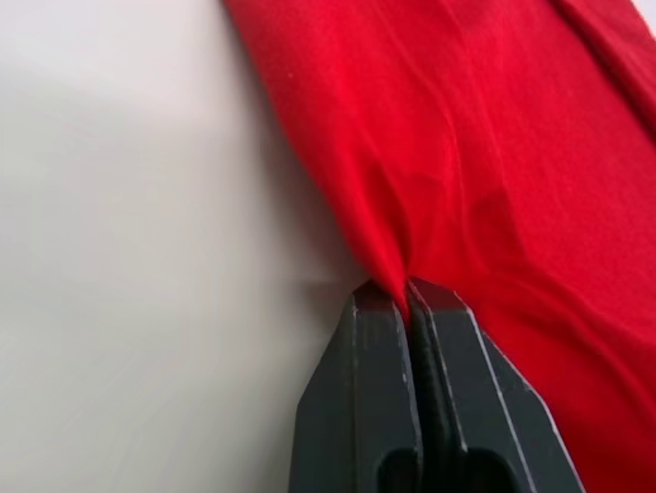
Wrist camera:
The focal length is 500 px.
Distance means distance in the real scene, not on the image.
distance from point column 234, row 22 to point column 201, row 148 is roughly 0.041 m
The distance from the camera to point column 234, row 22 is 0.125 m.
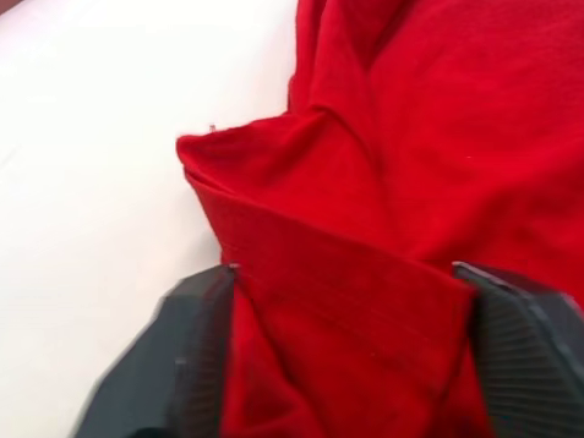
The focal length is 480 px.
distance from point column 471, row 321 to point column 273, row 105 is roughly 0.127 m
The distance from the camera to point column 187, row 169 is 0.125 m.
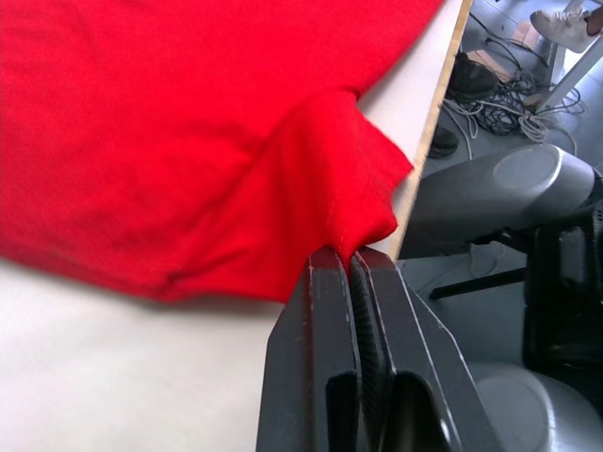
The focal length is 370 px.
distance from point column 549, row 185 to point column 265, row 254 is roughly 0.317 m
The distance from the camera to point column 236, row 323 is 0.133 m.
